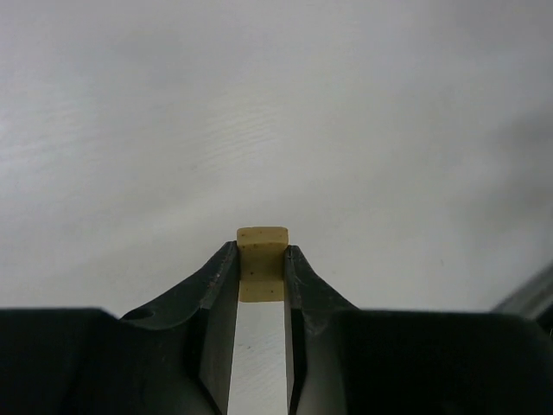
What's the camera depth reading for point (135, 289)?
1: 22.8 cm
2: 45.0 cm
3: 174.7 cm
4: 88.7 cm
1
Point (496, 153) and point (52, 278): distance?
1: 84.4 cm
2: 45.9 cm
2
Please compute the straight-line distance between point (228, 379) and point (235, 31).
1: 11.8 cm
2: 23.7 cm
2
